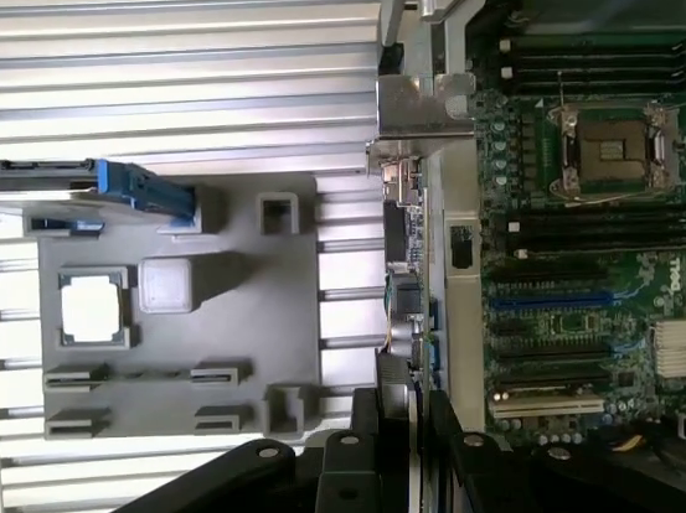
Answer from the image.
Not the pixel distance, the real one: how far is the surface at (594, 445) from the surface at (592, 290)?
=> about 12.0 cm
Not the pixel distance, the real one: how far is the surface at (671, 345) from the surface at (228, 83)?
=> about 40.8 cm
Not the pixel distance, the real one: how far is the surface at (681, 279) from the surface at (506, 232)?
=> about 14.8 cm
How far into the scene is the surface at (671, 345), counting from the camera?
=> about 36.9 cm
Find the depth of the surface at (228, 83).
=> about 39.6 cm
Check: the surface at (506, 232) nearer than 20 cm to camera?
=> no
Work out how far the surface at (602, 67) is from the camera's viewpoint.
=> about 36.8 cm
